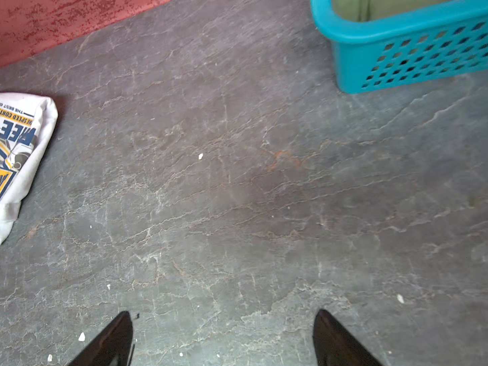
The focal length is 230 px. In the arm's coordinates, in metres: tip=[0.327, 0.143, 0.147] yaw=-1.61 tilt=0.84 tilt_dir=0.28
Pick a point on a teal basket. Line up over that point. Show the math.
Teal basket: at (456, 37)
Going straight down, the gripper lands at: (264, 297)
Offset right in the image ≈ 0.159 m
Offset up in the image ≈ 0.168 m
Image right, in the arm's axes = (cos(yaw), sin(yaw)) = (cos(-1.61), sin(-1.61)) = (-0.039, -0.999)
Image up, in the arm's axes = (-sin(yaw), cos(yaw)) = (0.999, -0.039)
Move = offset right × image right + offset up × image up = 0.159 × (-0.039, -0.999) + 0.168 × (0.999, -0.039) = (0.162, -0.165) m
Goal = tip + move = (0.327, 0.143) + (0.162, -0.165) = (0.489, -0.022) m
Length of the move = √(0.162² + (-0.165)²) = 0.231 m
Already lined up (within 0.02 m)? 0.231 ≥ 0.02, so no
